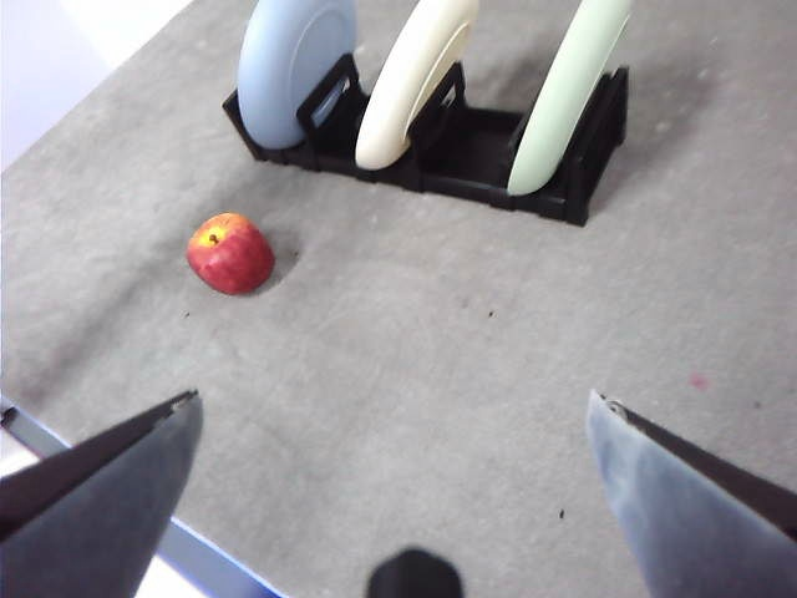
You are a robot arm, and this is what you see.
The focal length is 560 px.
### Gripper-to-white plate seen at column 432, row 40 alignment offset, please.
19mm right; 100mm up

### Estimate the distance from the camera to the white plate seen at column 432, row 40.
431mm

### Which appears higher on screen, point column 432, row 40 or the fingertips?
point column 432, row 40

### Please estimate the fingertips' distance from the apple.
409mm

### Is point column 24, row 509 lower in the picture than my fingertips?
yes

